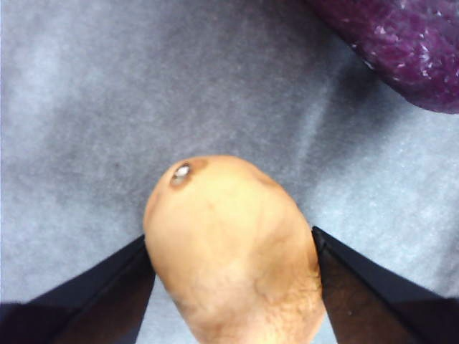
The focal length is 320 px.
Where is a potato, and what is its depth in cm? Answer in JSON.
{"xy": [232, 247], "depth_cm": 9.1}
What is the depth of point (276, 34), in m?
0.137
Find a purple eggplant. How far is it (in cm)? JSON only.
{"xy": [405, 39], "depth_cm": 12.0}
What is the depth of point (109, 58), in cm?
12.3
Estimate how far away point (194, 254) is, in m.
0.091
